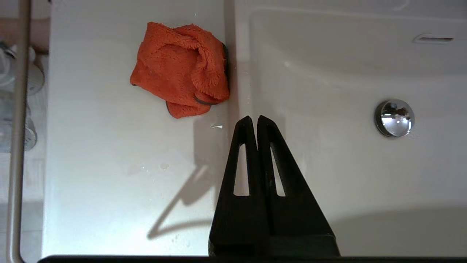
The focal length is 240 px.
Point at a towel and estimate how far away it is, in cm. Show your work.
Location: (181, 69)
Opposite edges: (137, 57), (228, 84)
Apparent size = sqrt((228 - 137)**2 + (84 - 57)**2) = 95 px
Real size ~ 11.3 cm
Depth = focal length * real size / apparent size = 240 * 11.3 / 95 = 28.5 cm
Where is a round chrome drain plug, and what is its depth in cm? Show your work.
Location: (394, 117)
Opposite edges: (392, 99), (395, 137)
Apparent size = sqrt((395 - 392)**2 + (137 - 99)**2) = 38 px
Real size ~ 6.6 cm
Depth = focal length * real size / apparent size = 240 * 6.6 / 38 = 41.7 cm
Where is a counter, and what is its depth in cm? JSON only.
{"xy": [109, 164], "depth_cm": 28.6}
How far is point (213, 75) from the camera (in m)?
0.268
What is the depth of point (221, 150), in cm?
31.0
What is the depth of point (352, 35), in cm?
33.4
